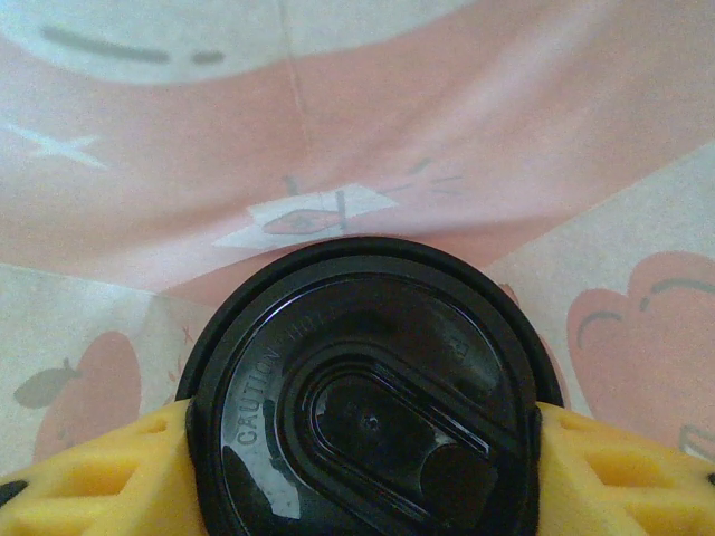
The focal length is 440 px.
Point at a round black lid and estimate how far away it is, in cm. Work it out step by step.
Pixel: (365, 382)
Edge pixels: (179, 386), (558, 386)
Span in the image = 558 − 179 = 379 px
Real span ≈ 8.4 cm
Distance from the camera = focal length × real span / span in the image = 440 × 8.4 / 379 = 9.8 cm
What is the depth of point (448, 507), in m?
0.085
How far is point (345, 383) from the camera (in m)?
0.091
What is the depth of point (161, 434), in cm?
7.8
